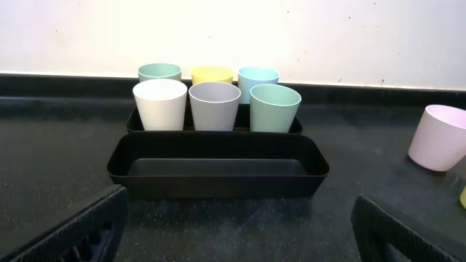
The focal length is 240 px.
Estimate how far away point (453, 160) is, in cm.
36.4
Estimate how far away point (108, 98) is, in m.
0.523
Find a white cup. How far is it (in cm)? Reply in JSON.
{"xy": [169, 110], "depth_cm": 34.3}
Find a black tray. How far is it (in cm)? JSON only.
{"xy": [175, 164], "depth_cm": 34.7}
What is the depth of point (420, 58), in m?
0.513
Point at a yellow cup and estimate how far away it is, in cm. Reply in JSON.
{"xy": [206, 73], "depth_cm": 47.6}
